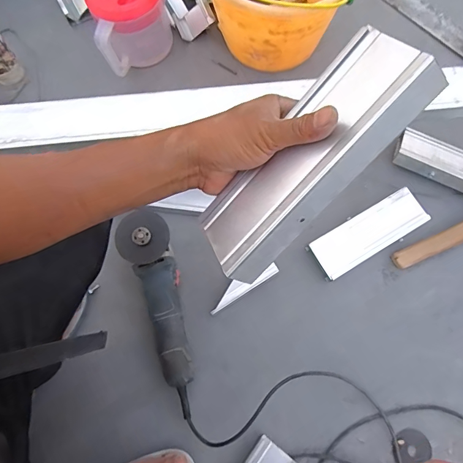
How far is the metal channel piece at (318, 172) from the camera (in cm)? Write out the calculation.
Edge pixels: (425, 52), (220, 265)
Real size ≈ 24.0 cm
Size in the image = sqrt((425 - 220)^2 + (265 - 52)^2) = 296 px
Focal length ≈ 370 px
Depth = focal length * real size / size in the image = 370 * 24.0 / 296 = 30.0 cm
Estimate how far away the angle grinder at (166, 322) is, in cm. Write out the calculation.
Edge pixels: (124, 216), (190, 417)
Real size ≈ 35.4 cm
Size in the image = sqrt((190 - 124)^2 + (417 - 216)^2) = 212 px
Depth = focal length * real size / size in the image = 370 * 35.4 / 212 = 61.8 cm
